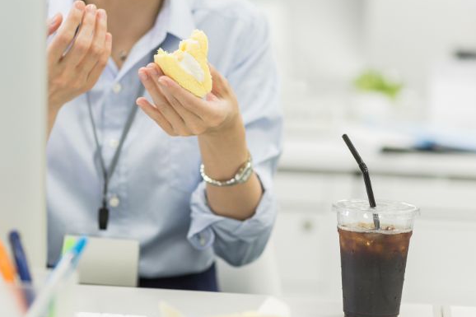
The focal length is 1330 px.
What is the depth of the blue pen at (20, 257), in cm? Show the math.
Opposite edges: (12, 229), (27, 284)
Physical size across the line of sight: about 5.0 cm
Size in pixels = sqrt((27 - 12)^2 + (284 - 229)^2) = 57 px
Depth = focal length * physical size / size in pixels = 1330 * 5.0 / 57 = 116.7 cm
